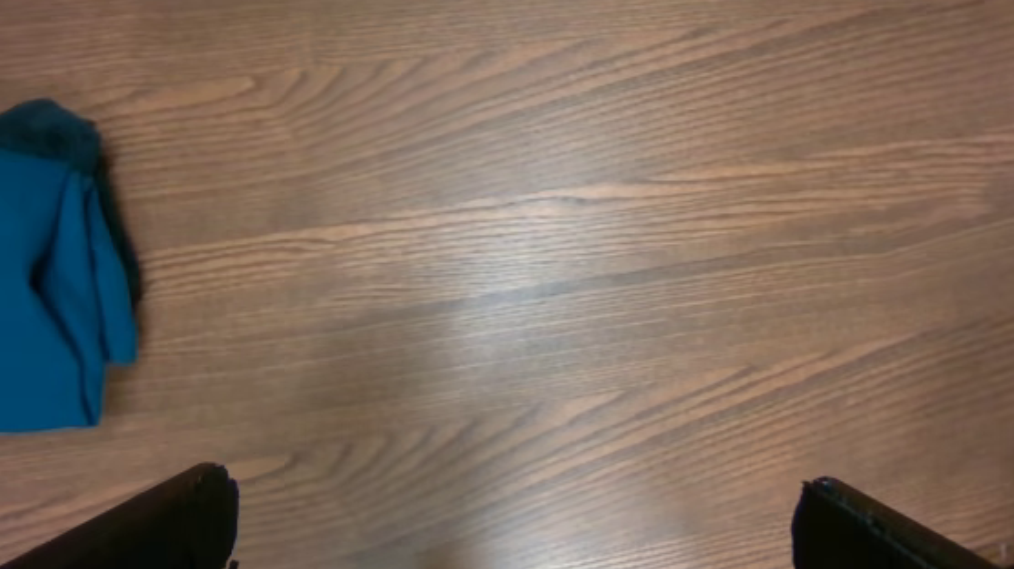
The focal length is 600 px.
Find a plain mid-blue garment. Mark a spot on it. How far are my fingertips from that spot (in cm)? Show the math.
Where the fingertips would meet: at (514, 497), depth ≈ 9.5 cm
Plain mid-blue garment: at (33, 307), depth ≈ 32.7 cm
Forward = object depth - fingertip depth = 32.7 - 9.5 = 23.2 cm
Right of the fingertips ≈ -27.1 cm
Down from the fingertips ≈ -2.3 cm
Straight-line distance = √(forward² + right² + down²) = √(23.2² + (-27.1)² + (-2.3)²) = 35.7 cm
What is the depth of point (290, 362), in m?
0.437
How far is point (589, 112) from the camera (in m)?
0.478
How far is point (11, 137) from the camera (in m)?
0.377
